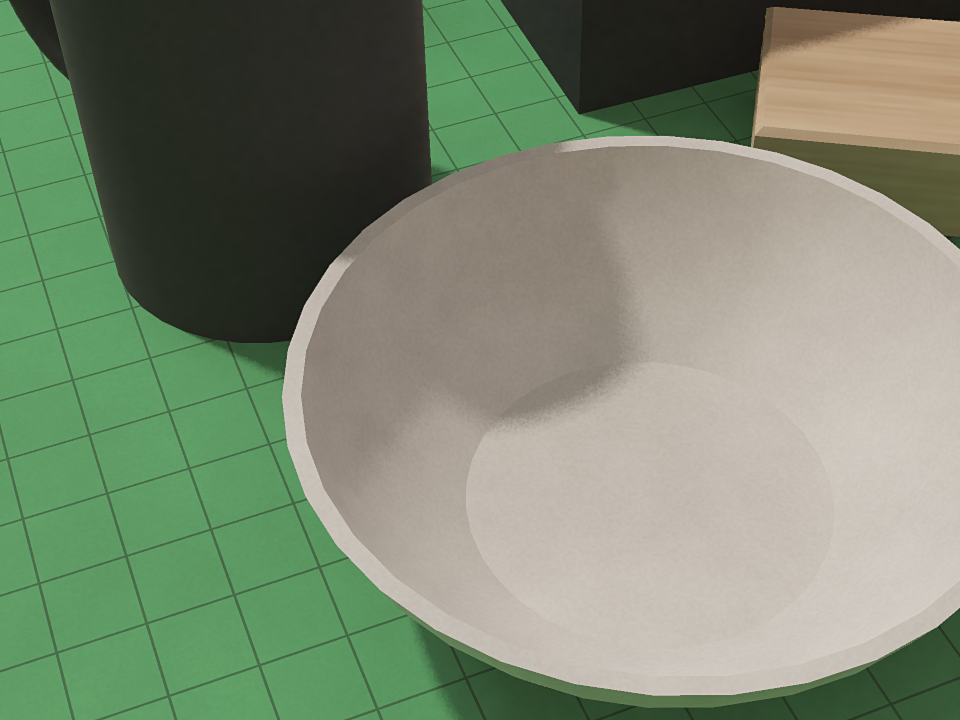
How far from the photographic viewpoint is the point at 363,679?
0.845 feet

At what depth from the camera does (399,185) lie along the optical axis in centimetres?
30.3

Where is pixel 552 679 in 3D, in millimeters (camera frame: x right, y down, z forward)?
(10, 44, 217)

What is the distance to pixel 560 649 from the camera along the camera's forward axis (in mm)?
251

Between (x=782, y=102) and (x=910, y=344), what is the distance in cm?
6.8

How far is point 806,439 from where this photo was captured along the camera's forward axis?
0.938 feet

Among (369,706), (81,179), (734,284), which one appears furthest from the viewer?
(81,179)

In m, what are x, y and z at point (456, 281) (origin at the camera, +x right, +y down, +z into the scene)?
(-0.004, -0.014, 0.292)

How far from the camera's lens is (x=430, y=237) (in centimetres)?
28.8

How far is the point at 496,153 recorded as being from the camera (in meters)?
0.35

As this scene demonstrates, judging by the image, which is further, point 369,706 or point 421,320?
point 421,320

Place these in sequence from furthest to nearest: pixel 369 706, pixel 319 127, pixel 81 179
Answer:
1. pixel 81 179
2. pixel 319 127
3. pixel 369 706

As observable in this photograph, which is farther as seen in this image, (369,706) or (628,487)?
(628,487)

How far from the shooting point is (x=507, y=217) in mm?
295

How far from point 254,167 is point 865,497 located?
0.396 feet

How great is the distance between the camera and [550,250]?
0.30m

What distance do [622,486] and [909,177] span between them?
0.306ft

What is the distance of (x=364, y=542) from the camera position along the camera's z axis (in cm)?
24.1

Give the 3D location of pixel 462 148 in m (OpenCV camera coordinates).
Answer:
(-0.004, -0.047, 0.352)

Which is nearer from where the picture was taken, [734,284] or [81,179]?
[734,284]

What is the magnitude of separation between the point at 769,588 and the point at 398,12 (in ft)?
0.39

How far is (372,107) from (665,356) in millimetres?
72

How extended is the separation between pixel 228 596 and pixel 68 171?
12.4 cm
